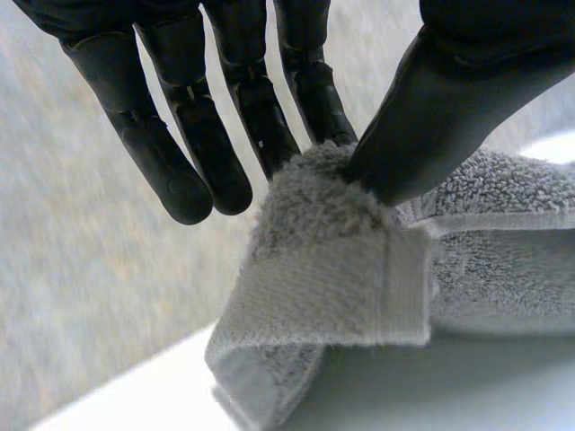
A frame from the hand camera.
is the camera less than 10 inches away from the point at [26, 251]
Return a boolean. False
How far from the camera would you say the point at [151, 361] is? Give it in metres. 0.53 metres.
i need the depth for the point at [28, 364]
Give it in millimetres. 486 millimetres.
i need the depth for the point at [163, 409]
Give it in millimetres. 392 millimetres.
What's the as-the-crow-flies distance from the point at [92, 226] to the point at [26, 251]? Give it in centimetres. 9 centimetres.
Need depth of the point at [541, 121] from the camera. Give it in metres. 0.84 metres.
